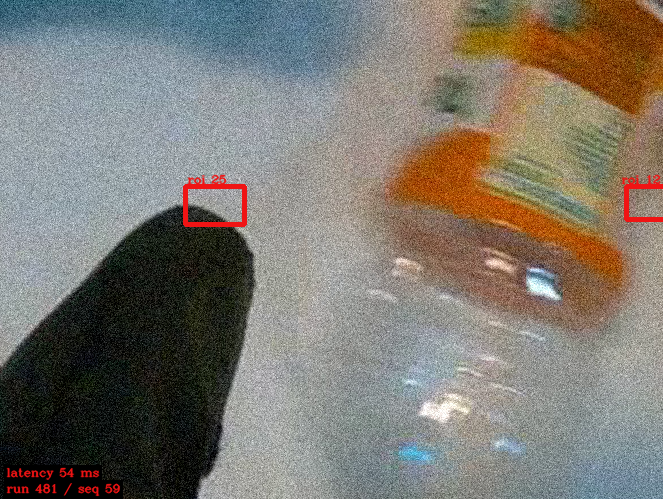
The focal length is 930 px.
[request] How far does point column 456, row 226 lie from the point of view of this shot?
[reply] 169 mm
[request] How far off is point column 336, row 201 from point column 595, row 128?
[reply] 63 mm
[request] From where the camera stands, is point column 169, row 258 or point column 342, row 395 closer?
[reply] point column 169, row 258
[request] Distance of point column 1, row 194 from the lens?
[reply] 212 mm
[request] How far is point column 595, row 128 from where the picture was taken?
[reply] 170 mm
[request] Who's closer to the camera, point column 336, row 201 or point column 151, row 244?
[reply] point column 151, row 244
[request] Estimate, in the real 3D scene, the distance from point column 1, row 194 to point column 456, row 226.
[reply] 103 mm
